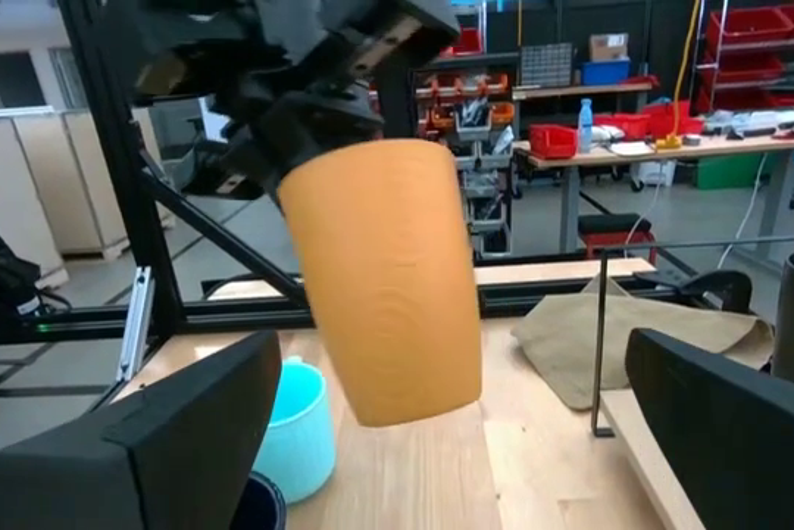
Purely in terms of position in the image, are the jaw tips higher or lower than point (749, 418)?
Higher
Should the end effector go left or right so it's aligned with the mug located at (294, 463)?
Left
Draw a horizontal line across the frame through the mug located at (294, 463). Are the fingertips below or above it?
Above
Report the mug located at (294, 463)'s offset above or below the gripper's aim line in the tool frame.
Down: 0.214 metres
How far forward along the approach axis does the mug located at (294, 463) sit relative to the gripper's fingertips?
0.192 metres
